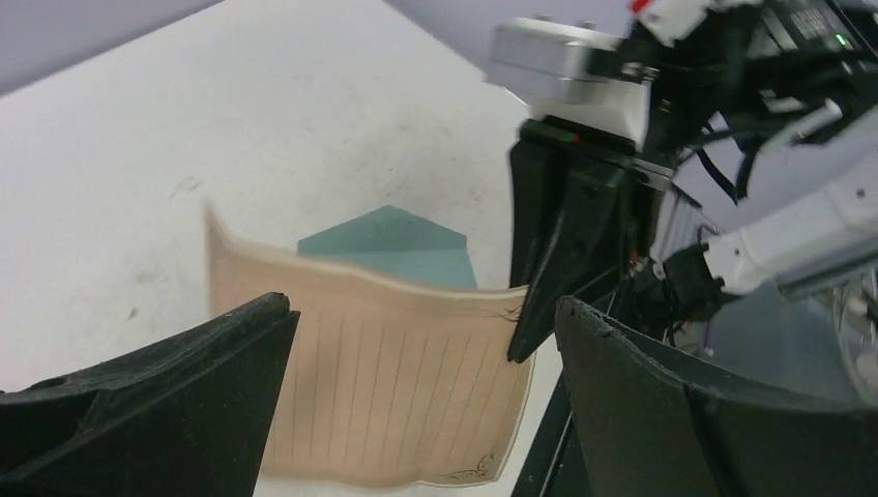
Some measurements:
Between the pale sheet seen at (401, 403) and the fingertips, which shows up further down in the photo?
The pale sheet seen at (401, 403).
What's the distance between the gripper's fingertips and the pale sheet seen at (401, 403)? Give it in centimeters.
About 12.9 centimetres.
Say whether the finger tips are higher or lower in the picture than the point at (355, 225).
Lower.
